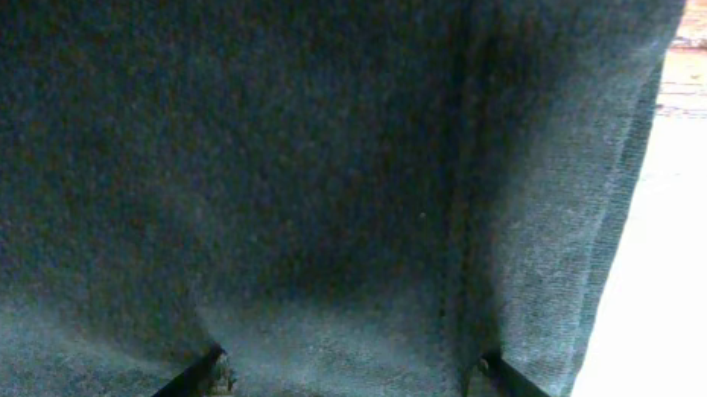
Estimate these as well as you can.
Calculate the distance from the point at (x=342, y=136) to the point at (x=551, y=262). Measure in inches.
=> Best guess: 1.7 in.
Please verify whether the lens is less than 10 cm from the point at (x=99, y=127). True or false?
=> True.
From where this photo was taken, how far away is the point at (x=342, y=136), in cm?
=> 7.9 cm.
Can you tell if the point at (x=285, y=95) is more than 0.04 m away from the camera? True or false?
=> True.
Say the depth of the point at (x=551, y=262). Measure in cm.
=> I'd say 8.5 cm.
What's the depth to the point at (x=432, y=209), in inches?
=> Maybe 3.3 in.
